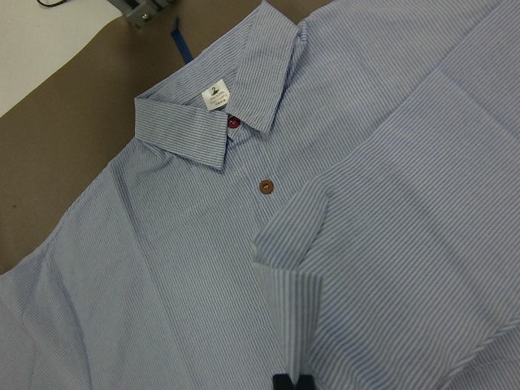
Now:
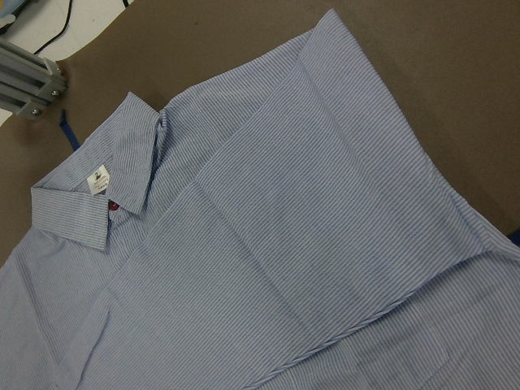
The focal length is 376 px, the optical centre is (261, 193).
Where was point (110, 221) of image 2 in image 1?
[228, 139]
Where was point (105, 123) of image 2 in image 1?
[228, 34]
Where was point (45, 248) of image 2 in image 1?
[148, 163]
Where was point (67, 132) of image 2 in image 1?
[179, 42]
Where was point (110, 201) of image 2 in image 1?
[229, 117]
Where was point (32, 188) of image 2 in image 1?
[137, 99]
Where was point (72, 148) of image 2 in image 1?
[184, 60]
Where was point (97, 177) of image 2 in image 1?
[215, 92]
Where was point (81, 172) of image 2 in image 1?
[195, 86]
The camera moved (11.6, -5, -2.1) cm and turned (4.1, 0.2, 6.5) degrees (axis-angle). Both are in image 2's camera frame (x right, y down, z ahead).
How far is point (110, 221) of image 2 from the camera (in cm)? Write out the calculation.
Match in image 1: (228, 139)
Lens distortion: small
Corrected for the turn = (228, 139) rotated by (-4.1, -0.2, -6.5) degrees = (223, 170)
Shift in x = 223 - 110 = 113 px
Pixels from centre = 223 - 261 = -38 px
Depth = (focal length * move right - pixels from centre * move ahead) / shift = (376 * 11.6 - (-38) * (-2.1)) / 113 = (4361.6 - 79.8) / 113 = 4281.8 / 113 = 37.9 cm
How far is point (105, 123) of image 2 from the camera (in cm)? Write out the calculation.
Match in image 1: (228, 34)
Lens distortion: small
Corrected for the turn = (228, 34) rotated by (-4.1, -0.2, -6.5) degrees = (212, 69)
Shift in x = 212 - 105 = 107 px
Pixels from centre = 212 - 261 = -49 px
Depth = (focal length * move right - pixels from centre * move ahead) / shift = (376 * 11.6 - (-49) * (-2.1)) / 107 = (4361.6 - 102.9) / 107 = 4258.7 / 107 = 39.8 cm
